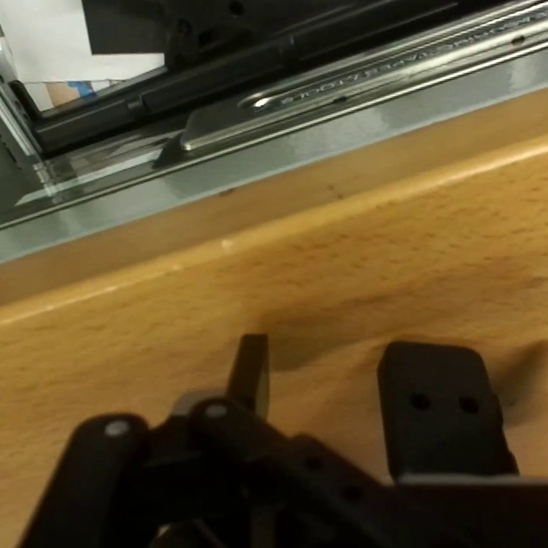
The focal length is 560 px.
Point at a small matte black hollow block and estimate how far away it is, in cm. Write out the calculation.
Location: (438, 400)
Edges: (382, 414), (499, 403)
Apparent size = √((499 - 382)² + (414 - 403)²) = 118 px
True size ≈ 3.3 cm
Distance from the camera = focal length · true size / apparent size = 560 · 3.3 / 118 = 15.7 cm
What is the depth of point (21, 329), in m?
0.157
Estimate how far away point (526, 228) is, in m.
0.150
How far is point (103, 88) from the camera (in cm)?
34.2
